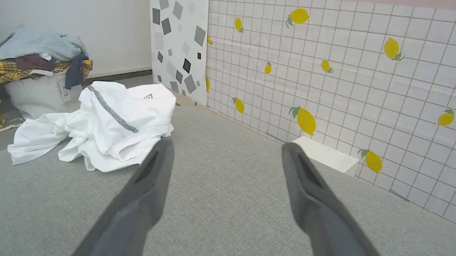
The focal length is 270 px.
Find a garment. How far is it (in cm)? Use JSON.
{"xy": [118, 125], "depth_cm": 41.1}
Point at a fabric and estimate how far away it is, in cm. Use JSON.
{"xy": [3, 73], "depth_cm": 118.3}
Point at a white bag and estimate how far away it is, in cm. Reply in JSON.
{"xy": [39, 96], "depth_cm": 132.1}
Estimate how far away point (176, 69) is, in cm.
153.3
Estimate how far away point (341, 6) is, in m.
0.809
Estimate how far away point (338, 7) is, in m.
0.818
